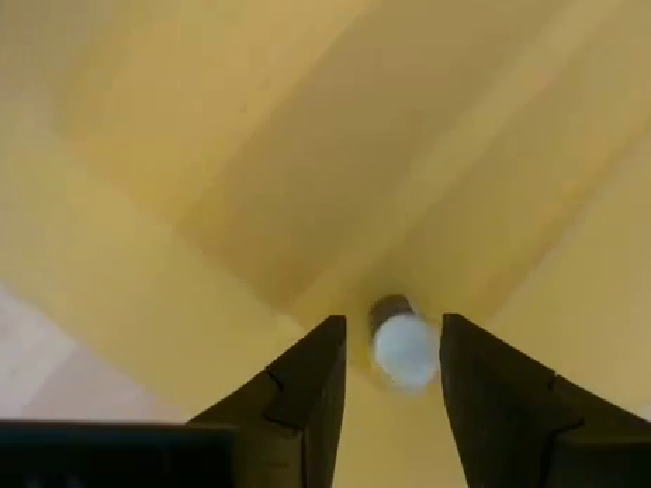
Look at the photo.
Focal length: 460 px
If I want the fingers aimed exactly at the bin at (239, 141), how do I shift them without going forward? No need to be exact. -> 4 centimeters to the left and 4 centimeters up
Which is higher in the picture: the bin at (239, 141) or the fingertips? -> the bin at (239, 141)
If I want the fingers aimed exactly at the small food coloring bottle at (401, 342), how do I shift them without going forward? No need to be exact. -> 1 centimeter to the right and 1 centimeter down
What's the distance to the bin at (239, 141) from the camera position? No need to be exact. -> 15 centimeters
